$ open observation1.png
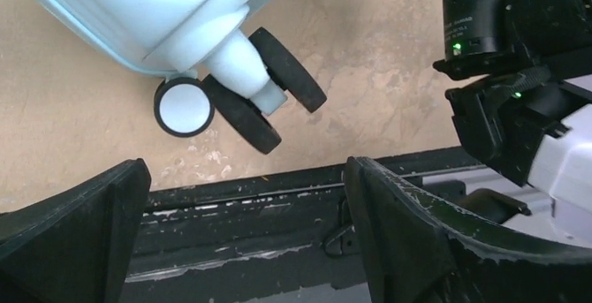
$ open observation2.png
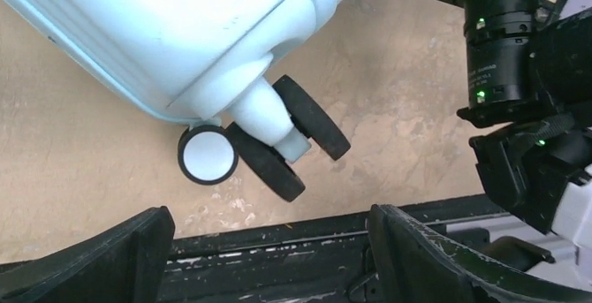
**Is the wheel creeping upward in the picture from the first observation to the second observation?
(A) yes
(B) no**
(B)

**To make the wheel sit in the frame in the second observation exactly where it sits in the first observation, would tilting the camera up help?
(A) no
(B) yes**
(A)

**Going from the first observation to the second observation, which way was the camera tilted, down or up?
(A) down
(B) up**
(B)

